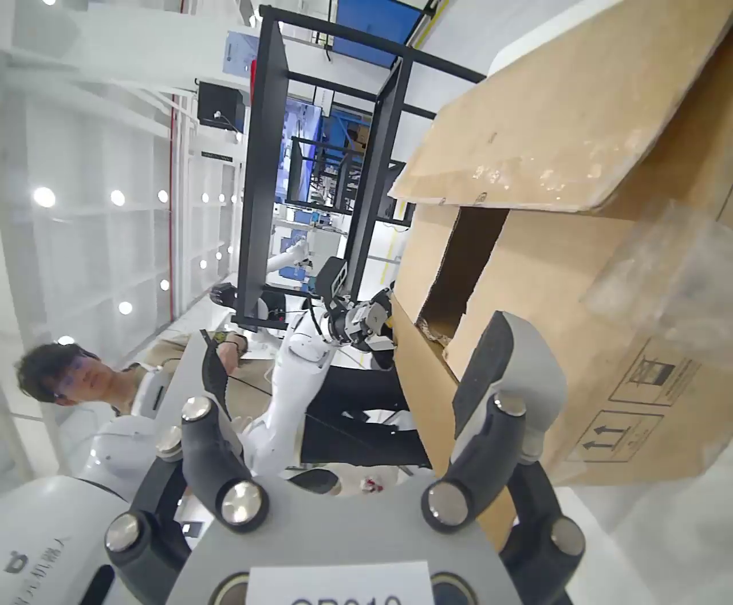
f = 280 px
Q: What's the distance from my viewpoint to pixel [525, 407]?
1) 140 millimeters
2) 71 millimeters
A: 2)
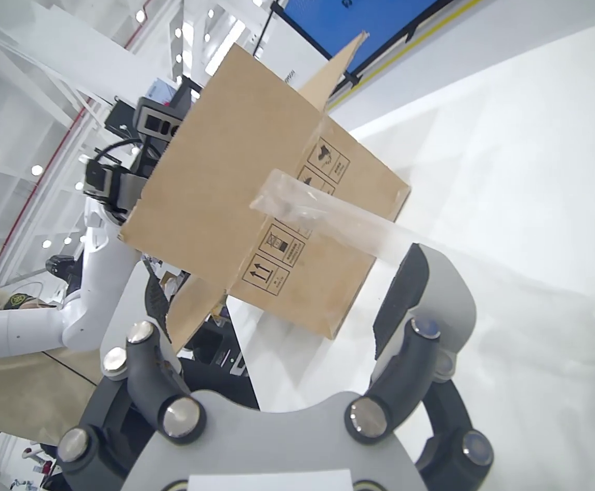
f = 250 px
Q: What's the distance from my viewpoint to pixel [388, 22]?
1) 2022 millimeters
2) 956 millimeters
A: 1)
